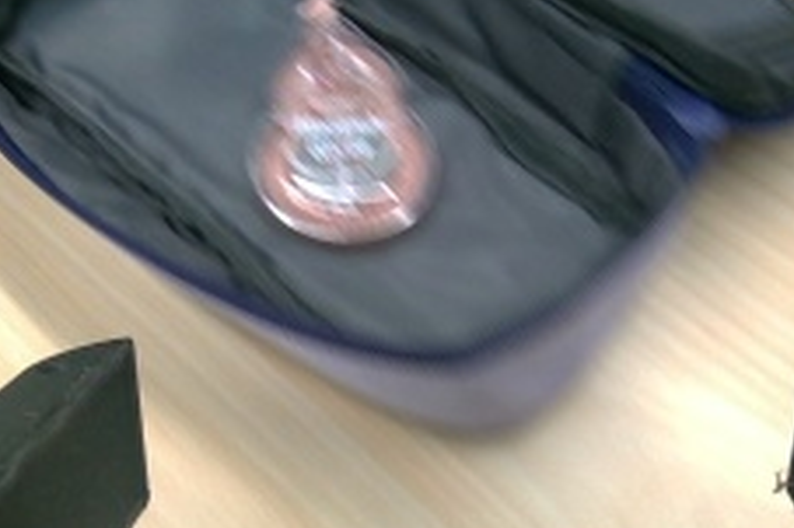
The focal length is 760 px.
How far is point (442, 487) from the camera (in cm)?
19.0
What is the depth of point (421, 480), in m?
0.190
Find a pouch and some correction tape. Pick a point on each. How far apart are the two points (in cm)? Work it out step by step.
Pouch: at (589, 43), depth ≈ 21.0 cm
Correction tape: at (344, 155), depth ≈ 22.9 cm
Gap in the image plane ≈ 7.4 cm
Depth gap = 22.9 - 21.0 = 1.9 cm
Total distance = √(gap in the image plane² + depth gap²) = √(7.4² + 1.9²) = 7.6 cm
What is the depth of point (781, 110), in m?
0.199
